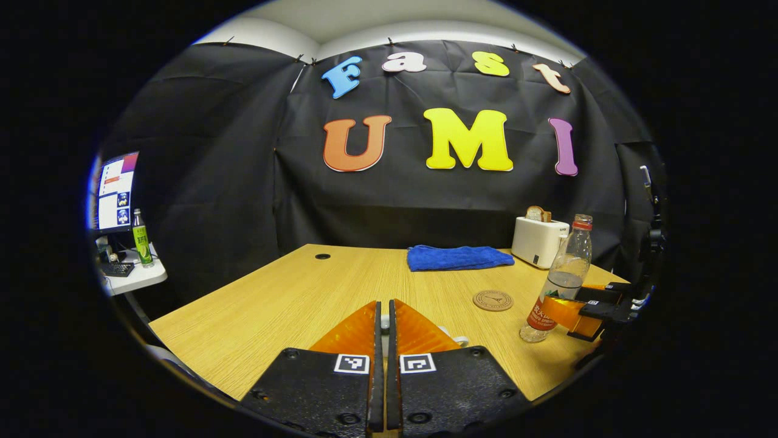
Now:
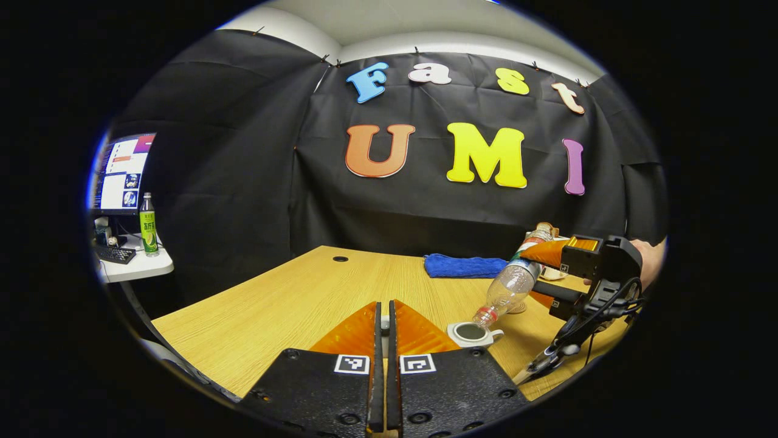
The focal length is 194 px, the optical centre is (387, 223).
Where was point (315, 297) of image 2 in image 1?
[290, 296]
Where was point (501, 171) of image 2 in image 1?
[484, 154]
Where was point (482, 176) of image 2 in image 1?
[463, 161]
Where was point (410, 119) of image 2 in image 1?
[386, 109]
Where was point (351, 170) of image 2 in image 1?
[329, 166]
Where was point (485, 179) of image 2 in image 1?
[467, 164]
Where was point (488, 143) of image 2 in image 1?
[468, 127]
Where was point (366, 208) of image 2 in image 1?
[347, 203]
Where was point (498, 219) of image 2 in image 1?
[485, 205]
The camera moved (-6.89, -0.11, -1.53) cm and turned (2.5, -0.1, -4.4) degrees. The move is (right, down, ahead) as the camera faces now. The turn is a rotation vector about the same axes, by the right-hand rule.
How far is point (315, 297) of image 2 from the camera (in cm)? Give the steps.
Same point in image 1: (290, 296)
Lens distortion: too large to triangulate
Depth ≈ 35.6 cm
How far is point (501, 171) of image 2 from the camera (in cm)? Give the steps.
Same point in image 1: (484, 154)
Lens distortion: too large to triangulate
Depth ≈ 68.1 cm
